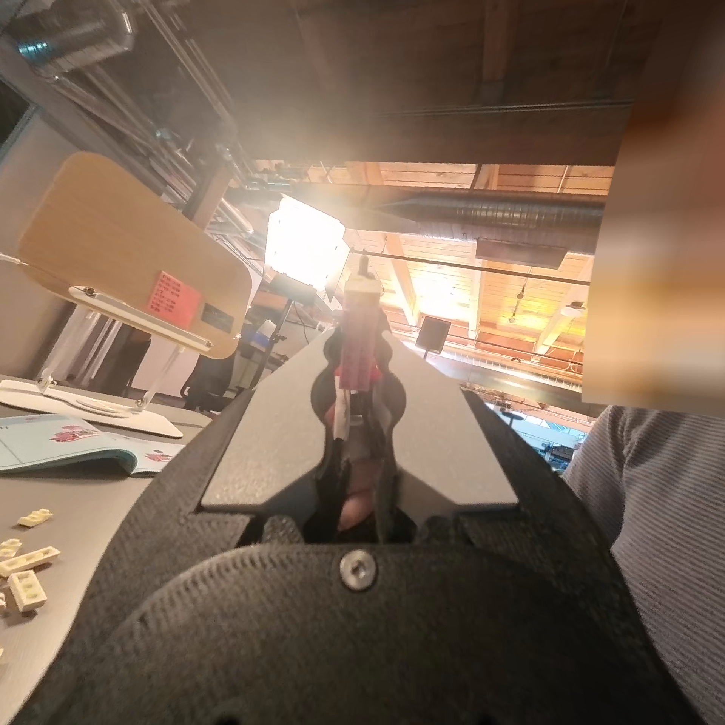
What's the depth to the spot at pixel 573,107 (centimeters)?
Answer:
roughly 192 centimeters
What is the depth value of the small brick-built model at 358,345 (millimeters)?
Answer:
roughly 136 millimeters
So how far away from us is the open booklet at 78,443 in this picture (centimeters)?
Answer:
roughly 29 centimeters
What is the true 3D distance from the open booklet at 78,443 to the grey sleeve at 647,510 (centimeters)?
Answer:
roughly 49 centimeters
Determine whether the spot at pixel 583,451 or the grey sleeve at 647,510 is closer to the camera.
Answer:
the grey sleeve at 647,510
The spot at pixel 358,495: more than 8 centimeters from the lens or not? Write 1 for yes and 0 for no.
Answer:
1
